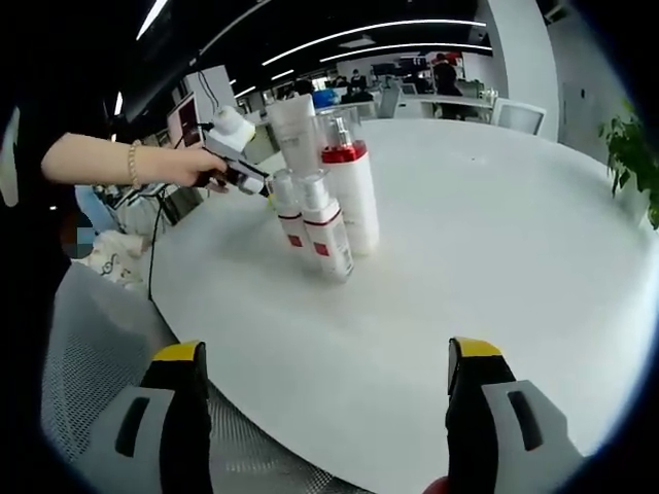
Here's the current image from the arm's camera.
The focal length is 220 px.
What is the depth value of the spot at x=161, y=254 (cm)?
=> 42.0 cm
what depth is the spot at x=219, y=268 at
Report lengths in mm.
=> 314 mm
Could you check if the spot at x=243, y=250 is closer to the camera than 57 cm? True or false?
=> true
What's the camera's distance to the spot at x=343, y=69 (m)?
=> 4.106 m
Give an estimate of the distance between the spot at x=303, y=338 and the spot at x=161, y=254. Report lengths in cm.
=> 44.8 cm
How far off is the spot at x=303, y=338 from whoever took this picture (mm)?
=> 195 mm
